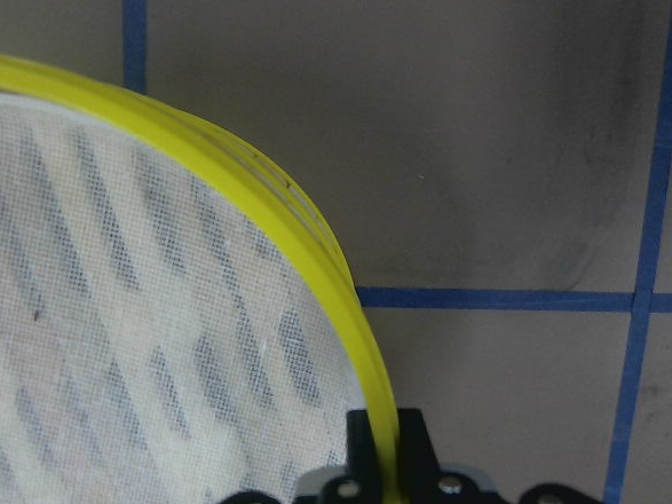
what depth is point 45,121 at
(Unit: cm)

The depth is 14.6 cm.

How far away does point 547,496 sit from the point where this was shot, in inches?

It's roughly 4.2 in from the lens.

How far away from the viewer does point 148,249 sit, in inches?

Roughly 6.3 in from the viewpoint.

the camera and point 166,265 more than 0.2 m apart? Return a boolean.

false

